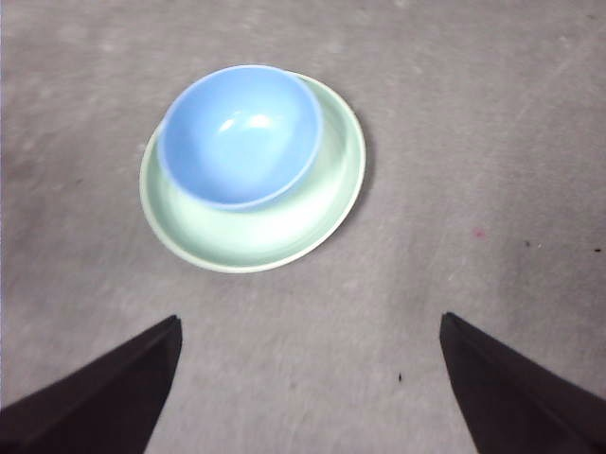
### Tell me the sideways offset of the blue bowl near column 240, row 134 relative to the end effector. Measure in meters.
Left by 0.068 m.

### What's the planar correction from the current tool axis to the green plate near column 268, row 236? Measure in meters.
Left by 0.037 m / down by 0.072 m.

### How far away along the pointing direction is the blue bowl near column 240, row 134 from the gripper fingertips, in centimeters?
About 31.7 cm.

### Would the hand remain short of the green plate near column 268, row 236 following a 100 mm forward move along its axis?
Yes.

